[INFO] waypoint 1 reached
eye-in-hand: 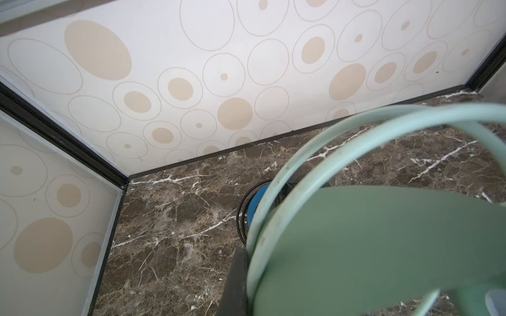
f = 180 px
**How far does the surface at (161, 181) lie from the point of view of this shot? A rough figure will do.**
Around 55 centimeters

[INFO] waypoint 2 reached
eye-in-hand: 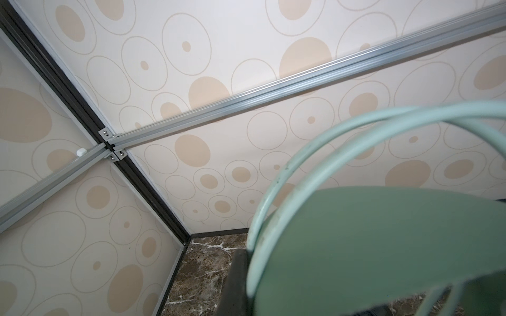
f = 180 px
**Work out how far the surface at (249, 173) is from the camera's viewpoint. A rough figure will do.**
Around 54 centimeters

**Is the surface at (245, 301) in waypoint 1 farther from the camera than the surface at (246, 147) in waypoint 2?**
No

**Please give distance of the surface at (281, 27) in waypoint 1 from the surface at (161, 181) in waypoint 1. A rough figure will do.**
Around 51 centimeters

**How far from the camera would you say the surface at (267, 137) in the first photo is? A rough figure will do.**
Around 59 centimeters

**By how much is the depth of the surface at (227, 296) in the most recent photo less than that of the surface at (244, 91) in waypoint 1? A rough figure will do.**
41 centimeters

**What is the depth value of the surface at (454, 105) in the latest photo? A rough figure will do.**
Around 6 centimeters

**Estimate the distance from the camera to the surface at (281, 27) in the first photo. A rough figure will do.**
Around 38 centimeters

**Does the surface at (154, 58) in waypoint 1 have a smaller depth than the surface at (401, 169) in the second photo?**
Yes

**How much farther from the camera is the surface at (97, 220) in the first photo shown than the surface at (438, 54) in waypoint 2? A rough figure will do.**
18 centimeters

